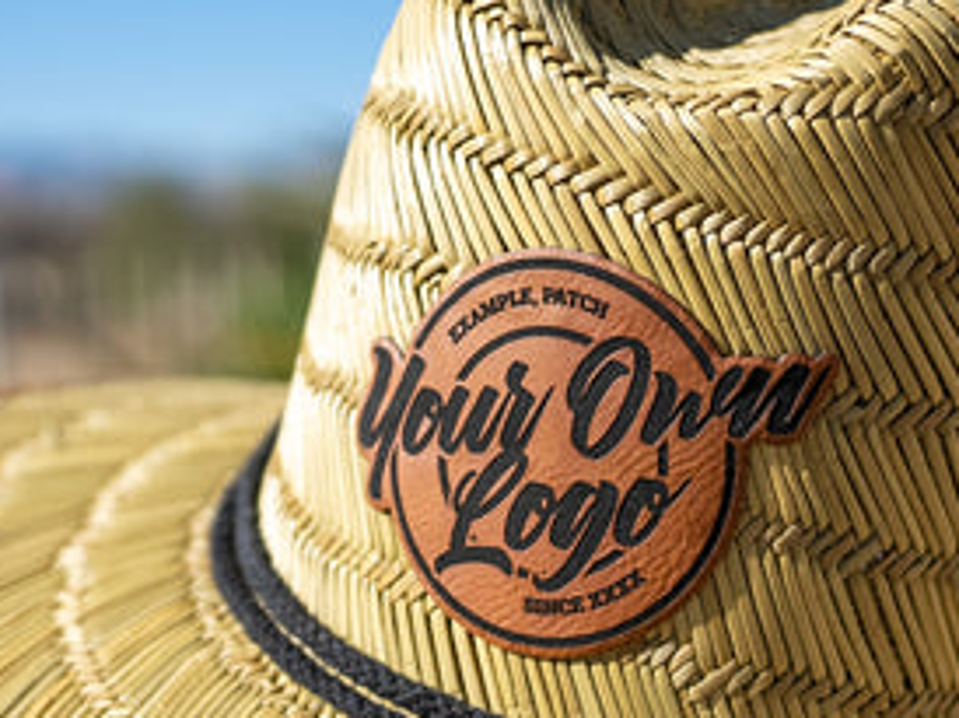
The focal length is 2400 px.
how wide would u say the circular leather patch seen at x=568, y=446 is 8.2 centimeters
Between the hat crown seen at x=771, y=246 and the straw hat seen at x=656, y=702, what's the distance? 8.3 centimeters
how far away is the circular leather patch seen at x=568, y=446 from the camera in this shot 41.4 centimeters
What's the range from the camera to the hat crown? 40.8 centimeters
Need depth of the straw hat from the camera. 42.6 centimeters
